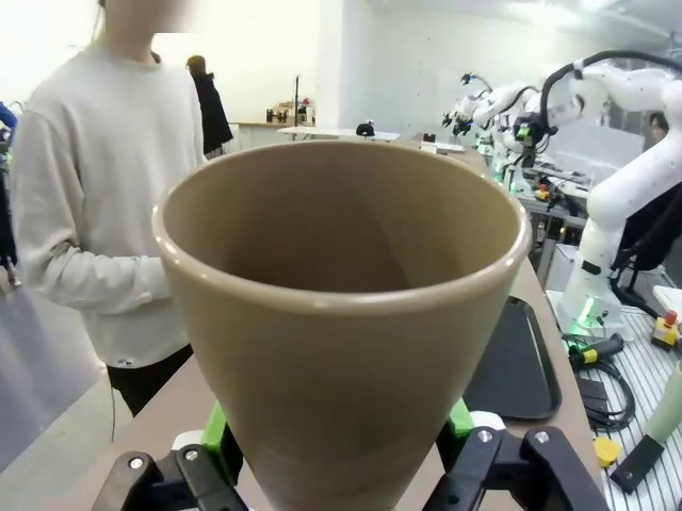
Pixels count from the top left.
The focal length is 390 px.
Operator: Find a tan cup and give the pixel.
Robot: [341, 320]
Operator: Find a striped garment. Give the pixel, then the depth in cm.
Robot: not in the image
